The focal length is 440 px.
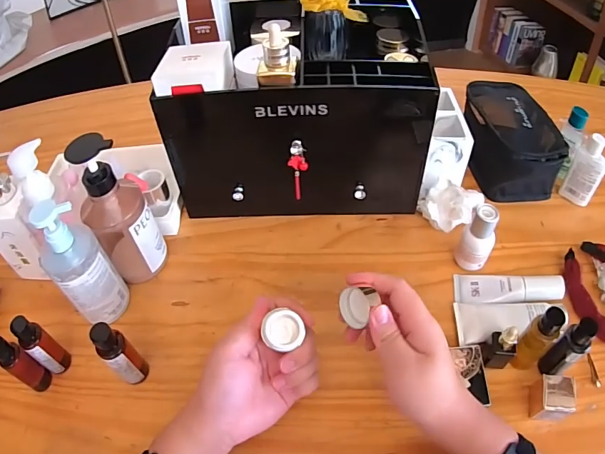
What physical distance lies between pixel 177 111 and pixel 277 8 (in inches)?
9.13

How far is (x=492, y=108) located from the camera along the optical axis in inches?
22.01

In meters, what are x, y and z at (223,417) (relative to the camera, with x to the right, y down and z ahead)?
(-0.065, 0.155, 0.332)

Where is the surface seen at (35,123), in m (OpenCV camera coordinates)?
(-0.536, -0.216, 0.750)

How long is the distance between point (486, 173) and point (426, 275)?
0.19m

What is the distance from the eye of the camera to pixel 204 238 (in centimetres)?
55.6

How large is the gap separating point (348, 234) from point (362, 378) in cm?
18.8

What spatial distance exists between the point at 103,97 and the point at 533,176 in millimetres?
779

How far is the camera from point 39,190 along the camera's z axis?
1.349ft

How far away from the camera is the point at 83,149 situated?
0.39m

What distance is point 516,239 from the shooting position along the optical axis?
531mm

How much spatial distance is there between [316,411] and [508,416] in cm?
20.0

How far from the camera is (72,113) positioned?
2.500ft

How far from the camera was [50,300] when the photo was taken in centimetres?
50.5

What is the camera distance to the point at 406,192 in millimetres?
594

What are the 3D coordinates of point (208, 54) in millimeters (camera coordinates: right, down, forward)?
(-100, -185, 437)

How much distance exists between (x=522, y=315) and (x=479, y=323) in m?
0.05

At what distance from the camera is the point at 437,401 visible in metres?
0.30
